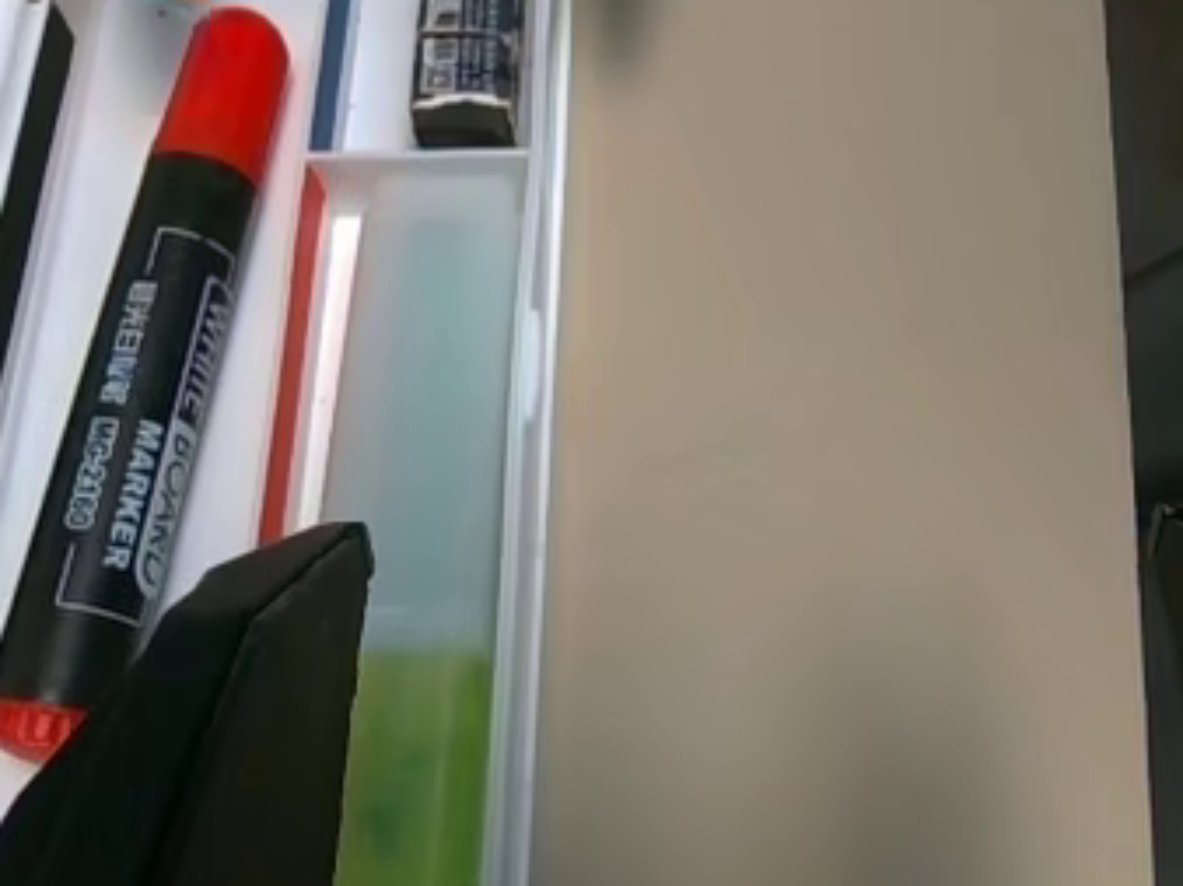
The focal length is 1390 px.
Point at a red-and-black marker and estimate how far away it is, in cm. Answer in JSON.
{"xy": [103, 544], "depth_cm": 19.4}
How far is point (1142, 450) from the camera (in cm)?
42.5
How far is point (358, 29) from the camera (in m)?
0.242
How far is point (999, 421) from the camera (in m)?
0.214
